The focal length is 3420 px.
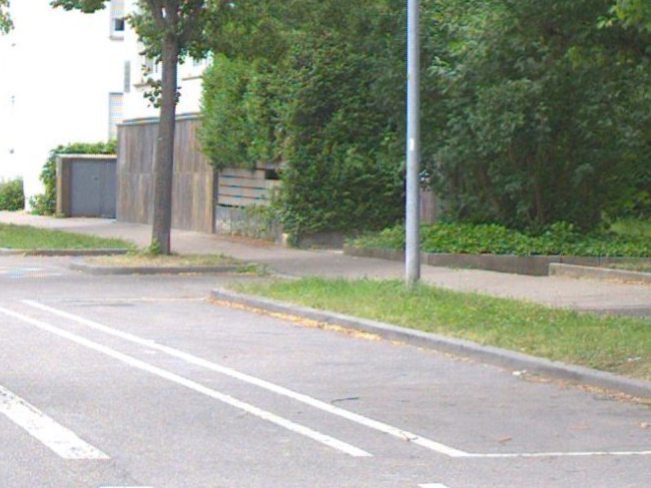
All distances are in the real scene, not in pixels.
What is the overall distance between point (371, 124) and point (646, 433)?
1312 inches

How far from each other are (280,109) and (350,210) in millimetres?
2322

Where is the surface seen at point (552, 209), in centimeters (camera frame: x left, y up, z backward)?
(-296, 46, -4508)

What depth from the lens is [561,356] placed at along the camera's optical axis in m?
25.0

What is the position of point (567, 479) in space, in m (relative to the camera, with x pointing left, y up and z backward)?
(-1.16, -1.13, -16.63)

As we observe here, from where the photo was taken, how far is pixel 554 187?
44440mm

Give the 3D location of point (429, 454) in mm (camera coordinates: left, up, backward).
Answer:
(-545, -1100, -18049)

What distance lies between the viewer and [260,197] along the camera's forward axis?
5734 centimetres

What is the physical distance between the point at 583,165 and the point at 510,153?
1.14 meters

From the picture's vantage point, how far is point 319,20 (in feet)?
147

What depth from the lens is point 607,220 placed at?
45.4 metres

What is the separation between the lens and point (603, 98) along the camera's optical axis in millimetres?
45437

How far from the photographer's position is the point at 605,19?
38.5m

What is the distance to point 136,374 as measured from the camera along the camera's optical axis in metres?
24.8

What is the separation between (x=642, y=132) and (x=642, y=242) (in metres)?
1.42

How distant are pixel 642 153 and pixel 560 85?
474cm

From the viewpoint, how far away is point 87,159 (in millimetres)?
79585
